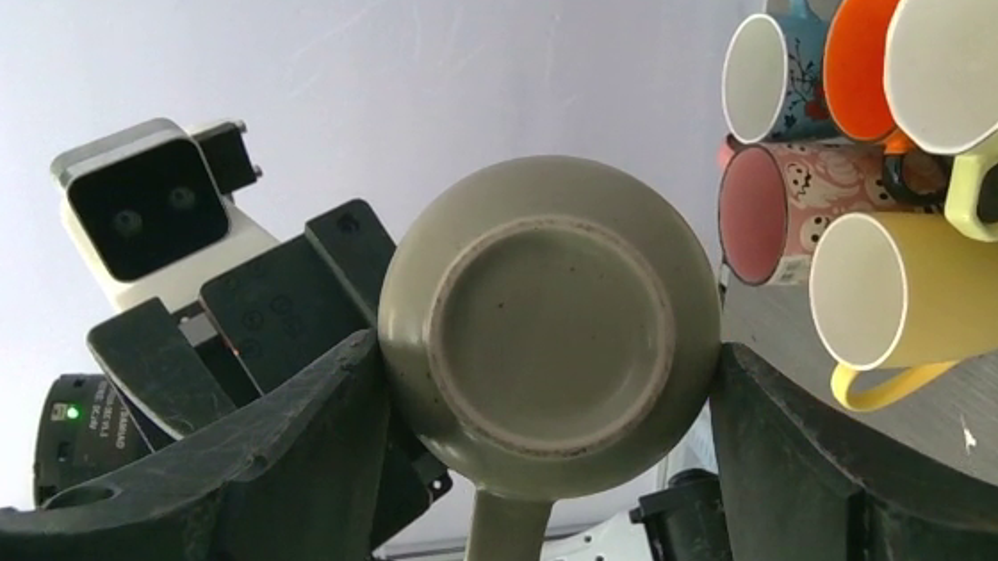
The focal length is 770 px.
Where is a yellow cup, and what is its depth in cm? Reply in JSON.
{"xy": [925, 296], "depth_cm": 36.0}
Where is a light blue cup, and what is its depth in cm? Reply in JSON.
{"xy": [774, 59], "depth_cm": 47.1}
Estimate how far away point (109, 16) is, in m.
0.62
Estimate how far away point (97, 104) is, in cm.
63.8
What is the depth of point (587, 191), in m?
0.13
